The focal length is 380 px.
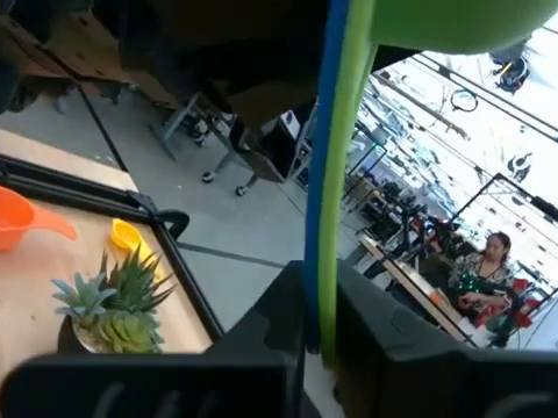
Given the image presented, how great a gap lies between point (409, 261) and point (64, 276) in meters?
3.129

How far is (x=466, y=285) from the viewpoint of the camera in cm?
307.6

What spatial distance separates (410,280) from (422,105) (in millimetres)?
1965

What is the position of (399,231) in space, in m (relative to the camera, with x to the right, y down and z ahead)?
(1.160, 0.220, 3.649)

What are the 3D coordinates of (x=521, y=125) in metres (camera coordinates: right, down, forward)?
(2.190, -0.750, 3.412)

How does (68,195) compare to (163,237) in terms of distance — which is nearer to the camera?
(68,195)

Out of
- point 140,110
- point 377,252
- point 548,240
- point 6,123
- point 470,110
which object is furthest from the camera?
point 140,110

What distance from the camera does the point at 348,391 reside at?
74mm

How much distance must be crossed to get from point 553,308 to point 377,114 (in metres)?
2.411

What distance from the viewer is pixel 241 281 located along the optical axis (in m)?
2.681

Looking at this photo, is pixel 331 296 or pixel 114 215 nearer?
pixel 331 296

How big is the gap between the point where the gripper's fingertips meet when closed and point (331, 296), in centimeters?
3.1

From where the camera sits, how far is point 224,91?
0.121 m

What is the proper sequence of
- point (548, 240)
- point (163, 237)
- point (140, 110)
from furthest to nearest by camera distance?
point (140, 110) → point (548, 240) → point (163, 237)

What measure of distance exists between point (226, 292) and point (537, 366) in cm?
249.6

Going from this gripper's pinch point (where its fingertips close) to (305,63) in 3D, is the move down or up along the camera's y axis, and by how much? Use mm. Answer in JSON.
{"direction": "up", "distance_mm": 60}

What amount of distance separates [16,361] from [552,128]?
156.89 inches

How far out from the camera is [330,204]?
0.235 feet

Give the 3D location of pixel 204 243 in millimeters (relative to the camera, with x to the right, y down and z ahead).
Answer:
(-550, 252, 2750)

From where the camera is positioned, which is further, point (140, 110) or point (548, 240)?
point (140, 110)

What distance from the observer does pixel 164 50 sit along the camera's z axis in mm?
111

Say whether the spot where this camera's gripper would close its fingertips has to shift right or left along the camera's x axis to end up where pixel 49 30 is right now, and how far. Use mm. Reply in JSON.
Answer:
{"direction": "left", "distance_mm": 85}

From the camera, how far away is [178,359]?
3.5cm

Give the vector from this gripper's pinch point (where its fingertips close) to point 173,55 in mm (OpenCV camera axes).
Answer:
(-41, -66, 5)

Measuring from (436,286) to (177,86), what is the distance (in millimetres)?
3367

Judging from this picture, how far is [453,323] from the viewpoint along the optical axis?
8.831ft

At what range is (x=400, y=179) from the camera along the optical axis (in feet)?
12.628
